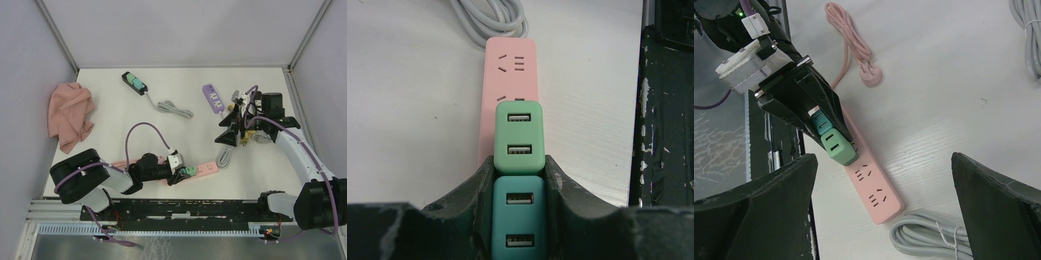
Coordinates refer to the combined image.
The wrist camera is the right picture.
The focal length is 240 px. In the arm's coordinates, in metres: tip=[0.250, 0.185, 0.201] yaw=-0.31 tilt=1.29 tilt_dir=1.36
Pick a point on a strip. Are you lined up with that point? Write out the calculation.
Strip: pixel (874, 190)
Spot straight below the gripper: (930, 192)
Error right in the picture ~ -0.070 m
Error up in the picture ~ 0.003 m
Picture right, in the arm's axes = (cos(yaw), sin(yaw)) = (cos(-0.31), sin(-0.31)) = (0.952, -0.305)
Picture up, in the arm's axes = (-sin(yaw), cos(yaw)) = (0.305, 0.952)
Move = error right * picture right + error up * picture up = -0.070 * (0.952, -0.305) + 0.003 * (0.305, 0.952) = (-0.066, 0.024) m
New position = tip + move = (0.250, 0.185) + (-0.066, 0.024) = (0.184, 0.209) m
Distance to move = sqrt((-0.066)**2 + 0.024**2) = 0.070 m
Lined up (within 0.02 m)? 0.070 >= 0.02, so no
